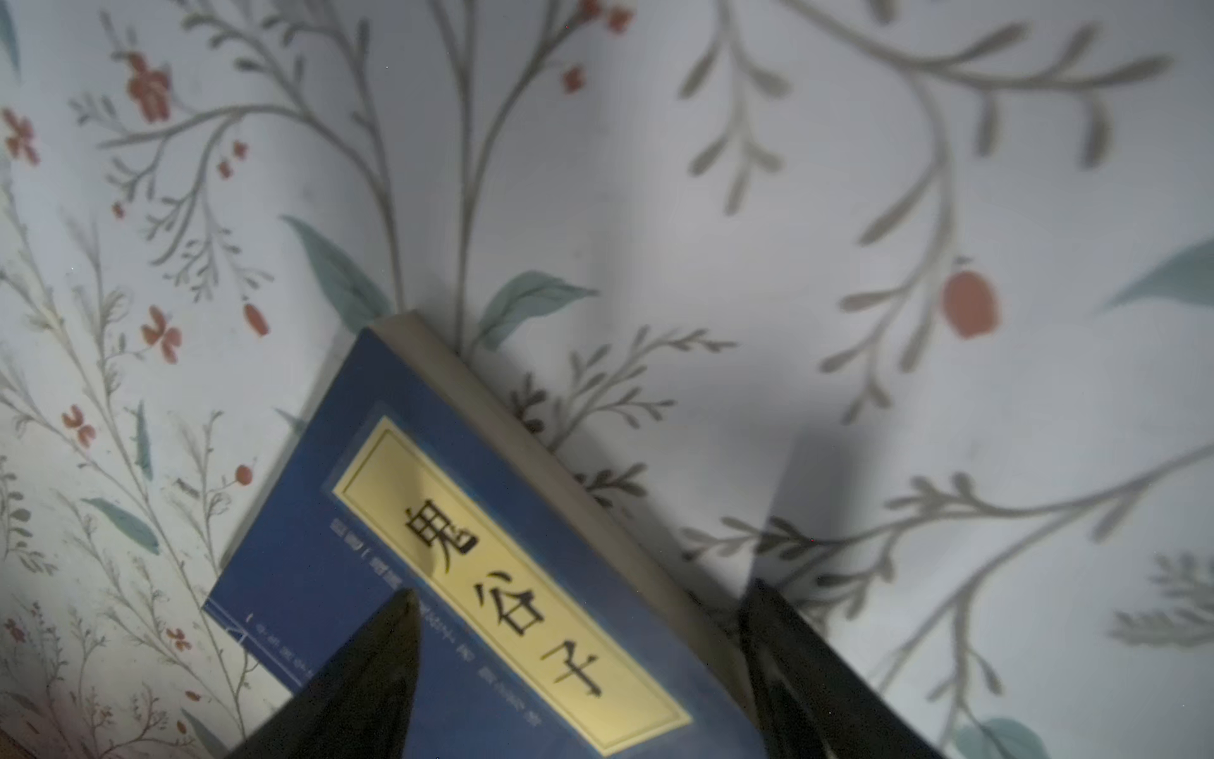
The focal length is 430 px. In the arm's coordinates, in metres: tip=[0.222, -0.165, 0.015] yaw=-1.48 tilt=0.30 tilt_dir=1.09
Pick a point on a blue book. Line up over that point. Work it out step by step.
Blue book: at (316, 579)
Spot straight below the gripper: (592, 615)
Offset right in the picture ~ -0.073 m
Offset up in the picture ~ -0.004 m
Picture right, in the arm's axes = (cos(yaw), sin(yaw)) = (cos(-1.48), sin(-1.48)) = (0.091, -0.996)
Picture up, in the arm's axes = (-sin(yaw), cos(yaw)) = (0.996, 0.091)
Move = offset right * picture right + offset up * picture up = -0.073 * (0.091, -0.996) + (-0.004) * (0.996, 0.091) = (-0.011, 0.072) m
New position = tip + move = (0.222, -0.165) + (-0.011, 0.072) = (0.211, -0.093) m
Distance to move = sqrt((-0.011)**2 + 0.072**2) = 0.073 m
Lined up before the move (within 0.02 m)? 0.073 >= 0.02, so no
